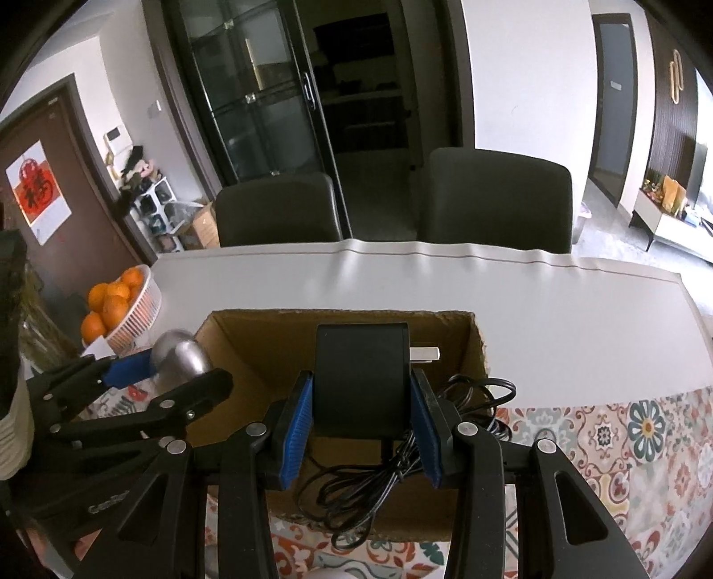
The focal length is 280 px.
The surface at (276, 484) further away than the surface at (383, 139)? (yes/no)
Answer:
No
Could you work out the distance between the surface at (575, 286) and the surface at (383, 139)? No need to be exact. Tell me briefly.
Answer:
Looks like 2935 millimetres.
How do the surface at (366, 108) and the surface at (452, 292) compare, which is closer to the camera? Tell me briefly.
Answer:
The surface at (452, 292).
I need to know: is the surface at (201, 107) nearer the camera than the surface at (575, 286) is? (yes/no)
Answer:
No
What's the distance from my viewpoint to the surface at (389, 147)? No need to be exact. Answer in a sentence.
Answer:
The surface at (389, 147) sits about 2703 millimetres away.
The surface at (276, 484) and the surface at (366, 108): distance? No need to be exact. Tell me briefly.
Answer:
Somewhere around 3204 millimetres.
